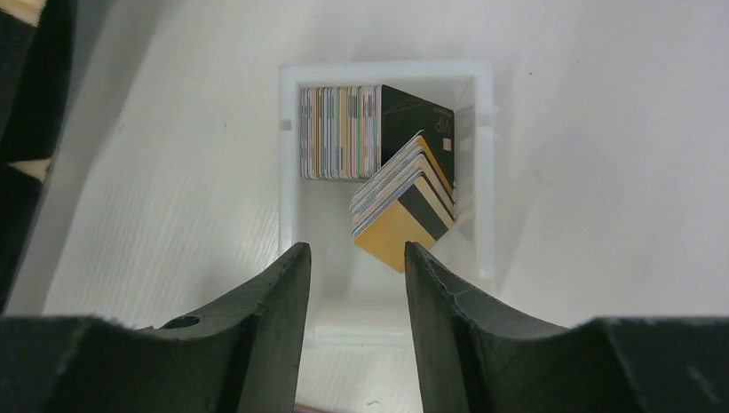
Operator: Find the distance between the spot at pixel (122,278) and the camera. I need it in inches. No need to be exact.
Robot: 12 inches
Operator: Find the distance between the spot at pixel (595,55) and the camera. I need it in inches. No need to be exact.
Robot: 11 inches
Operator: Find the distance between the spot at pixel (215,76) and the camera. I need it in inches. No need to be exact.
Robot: 12 inches
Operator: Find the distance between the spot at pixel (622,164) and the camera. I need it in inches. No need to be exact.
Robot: 11 inches
